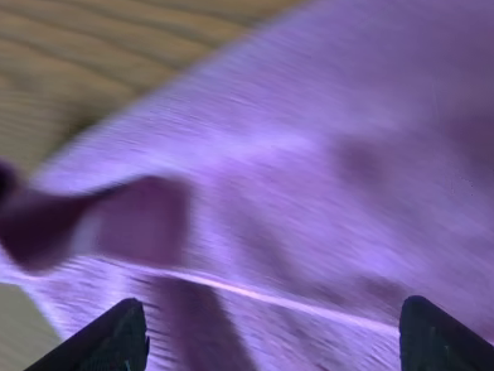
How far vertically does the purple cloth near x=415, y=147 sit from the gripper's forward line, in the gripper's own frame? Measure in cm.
Up by 2.0 centimetres.
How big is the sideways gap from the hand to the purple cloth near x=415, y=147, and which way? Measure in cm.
Right by 5.3 centimetres.
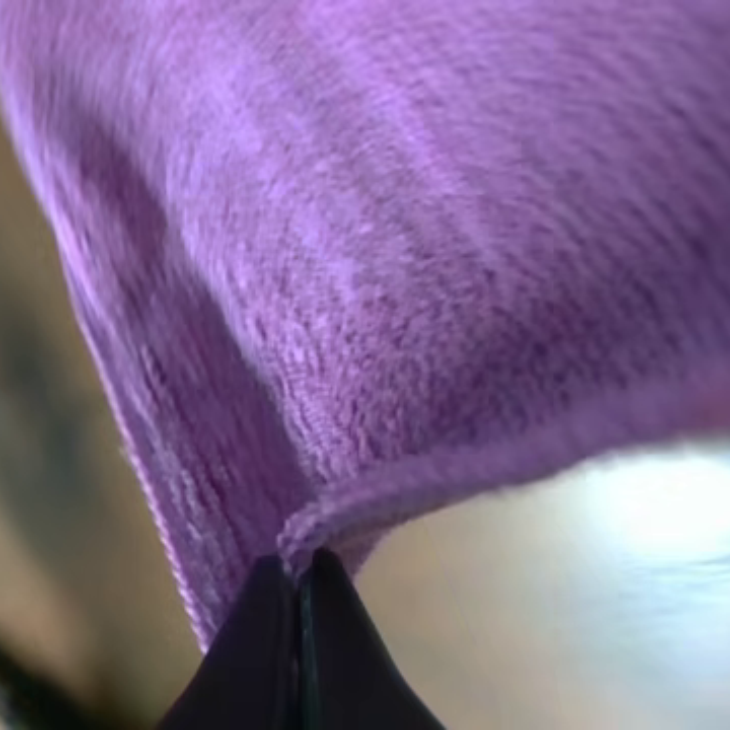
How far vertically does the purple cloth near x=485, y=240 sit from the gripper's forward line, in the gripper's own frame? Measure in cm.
Up by 4.7 centimetres.
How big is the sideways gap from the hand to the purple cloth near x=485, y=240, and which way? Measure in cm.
Right by 2.9 centimetres.
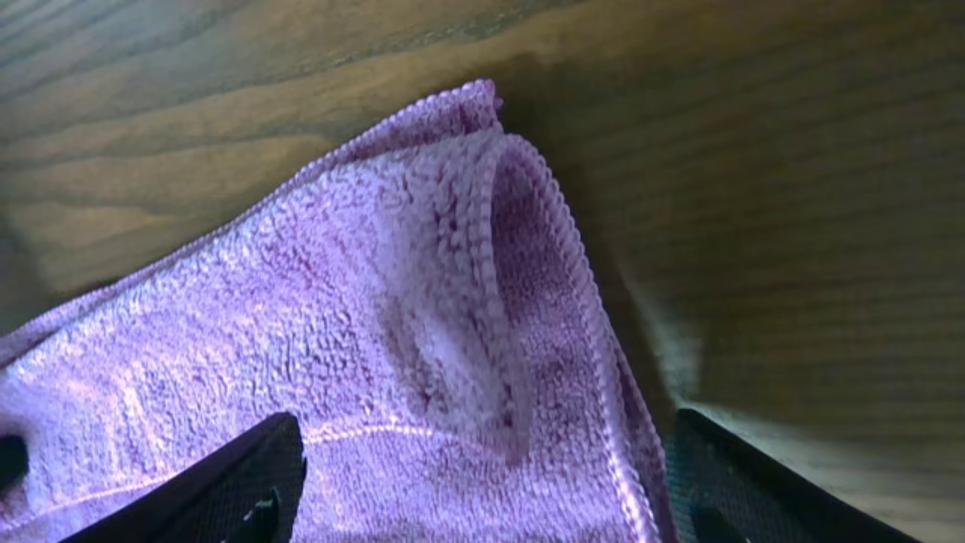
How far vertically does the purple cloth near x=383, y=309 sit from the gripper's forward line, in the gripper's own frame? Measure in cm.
Up by 1.7 centimetres.
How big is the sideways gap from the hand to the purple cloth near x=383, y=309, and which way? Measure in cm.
Left by 2.1 centimetres.
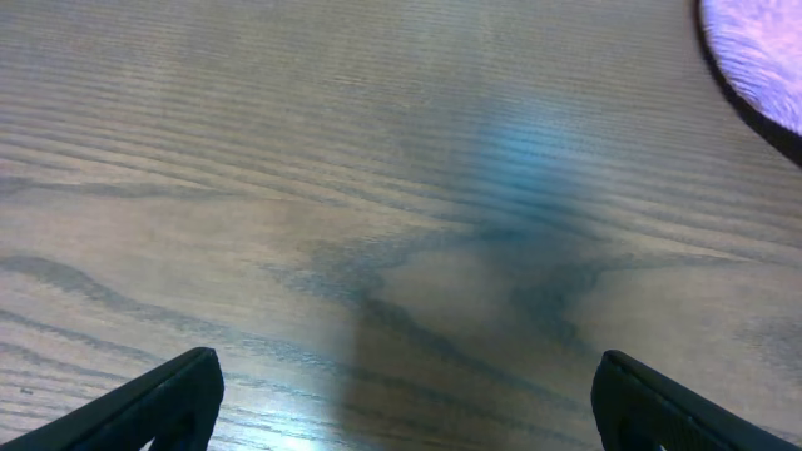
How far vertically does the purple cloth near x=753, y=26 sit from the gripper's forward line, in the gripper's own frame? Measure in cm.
Up by 7.3 centimetres.
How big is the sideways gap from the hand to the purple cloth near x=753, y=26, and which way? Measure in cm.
Right by 21.0 centimetres.
